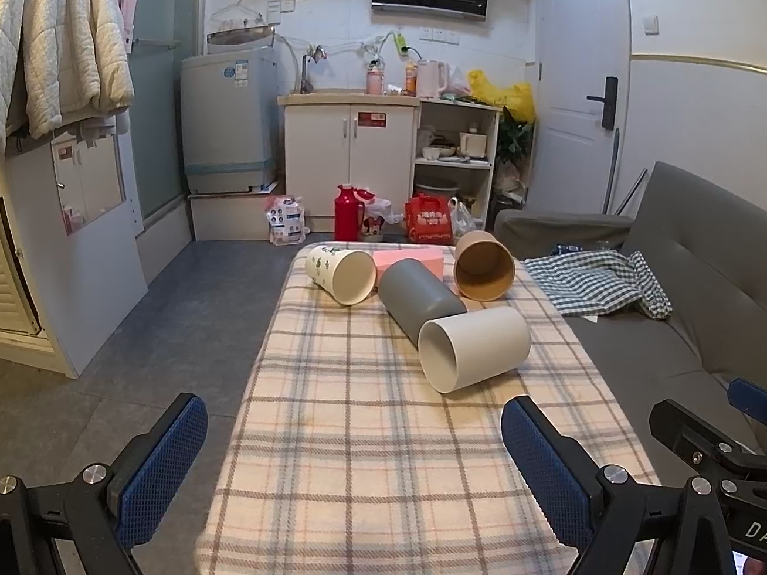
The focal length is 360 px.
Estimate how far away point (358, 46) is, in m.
1.854
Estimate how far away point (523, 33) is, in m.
1.702
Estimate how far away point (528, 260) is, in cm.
103.0
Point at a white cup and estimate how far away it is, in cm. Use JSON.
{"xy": [345, 273], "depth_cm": 45.0}
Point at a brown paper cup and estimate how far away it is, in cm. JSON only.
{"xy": [485, 268], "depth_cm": 54.2}
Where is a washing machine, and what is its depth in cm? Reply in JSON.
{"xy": [227, 85], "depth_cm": 153.9}
